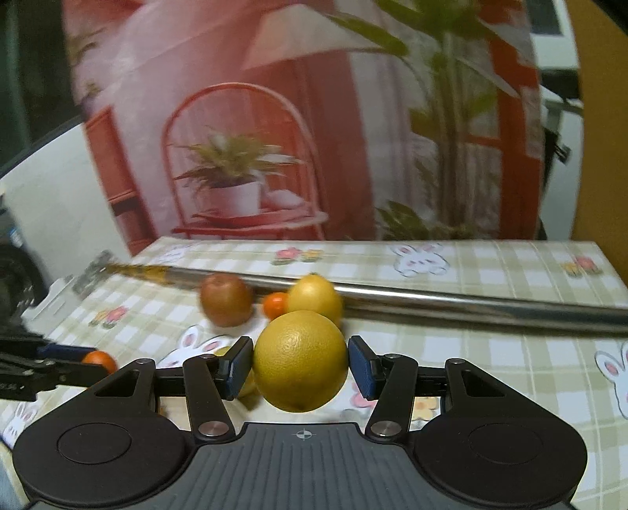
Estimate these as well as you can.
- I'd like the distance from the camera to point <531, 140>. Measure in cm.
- I'd estimate 42.0 centimetres.
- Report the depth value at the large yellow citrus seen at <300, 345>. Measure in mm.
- 126 millimetres, roughly.
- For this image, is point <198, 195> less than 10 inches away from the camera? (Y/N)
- N
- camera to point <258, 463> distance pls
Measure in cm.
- The camera is 4.8 centimetres from point <258, 463>.
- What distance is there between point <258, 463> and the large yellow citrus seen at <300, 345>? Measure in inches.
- I get 3.1 inches.
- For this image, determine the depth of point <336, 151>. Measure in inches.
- Roughly 23.0 inches.
